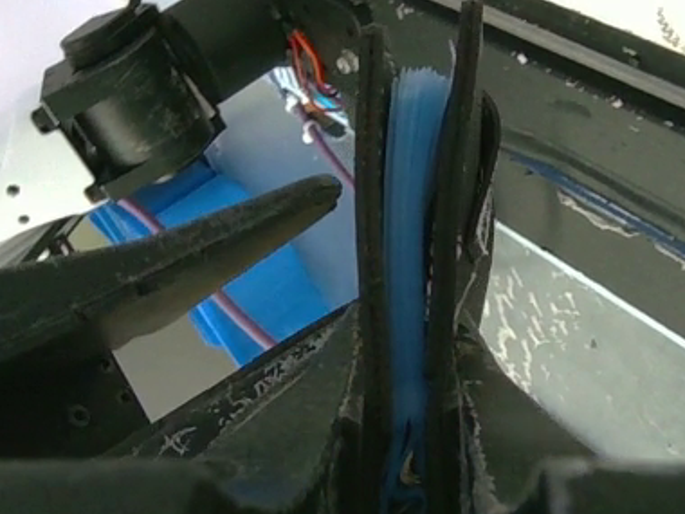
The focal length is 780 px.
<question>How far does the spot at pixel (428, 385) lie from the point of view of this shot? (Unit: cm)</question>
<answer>Around 10.3 cm</answer>
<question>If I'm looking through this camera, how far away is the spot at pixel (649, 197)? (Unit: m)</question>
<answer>Around 0.317 m</answer>
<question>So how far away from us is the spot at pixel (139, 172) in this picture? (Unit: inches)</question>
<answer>Around 17.0 in</answer>
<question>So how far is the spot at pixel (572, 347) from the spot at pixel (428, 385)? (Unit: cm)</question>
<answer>Around 37.9 cm</answer>
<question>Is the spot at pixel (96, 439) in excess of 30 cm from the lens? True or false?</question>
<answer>False</answer>
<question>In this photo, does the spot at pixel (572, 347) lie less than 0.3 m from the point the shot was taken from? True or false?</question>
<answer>False</answer>
